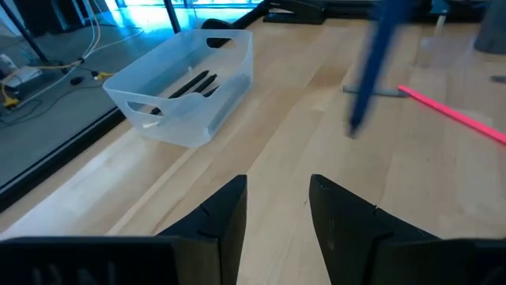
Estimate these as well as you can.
Operator: How far does the pink stick sit to either side of the jaws? Roughly is fine. Use a full sentence.
Robot: The lateral shift required before the jaws line up with the pink stick is 23 cm to the right.
Operator: Robot self-check: advance 50 cm in gripper direction; still short of the pink stick? True or false?
Robot: false
